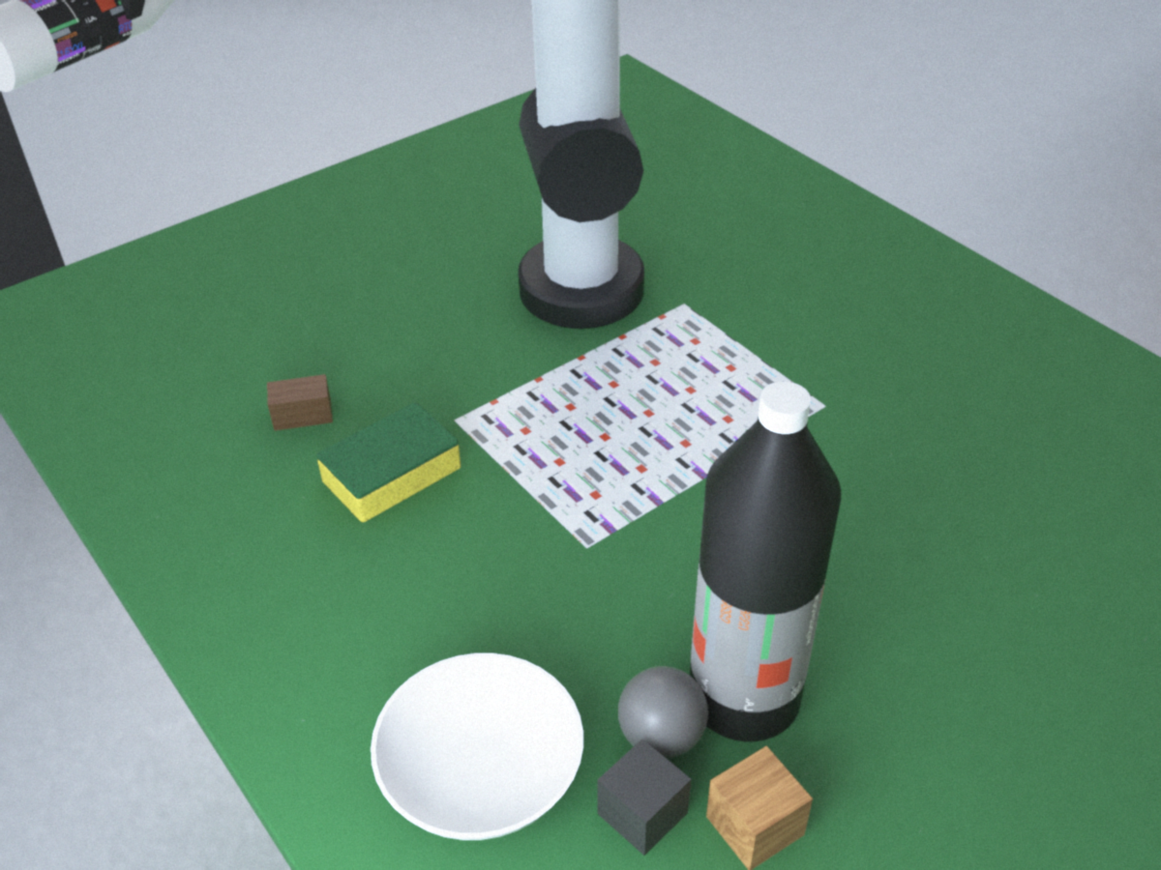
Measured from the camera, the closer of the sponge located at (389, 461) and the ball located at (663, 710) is the ball.
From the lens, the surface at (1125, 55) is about 314.8 centimetres away.
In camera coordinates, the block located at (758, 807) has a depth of 83.5 centimetres.
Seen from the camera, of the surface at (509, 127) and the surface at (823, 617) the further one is the surface at (509, 127).
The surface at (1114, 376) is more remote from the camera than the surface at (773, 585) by 42.7 centimetres.
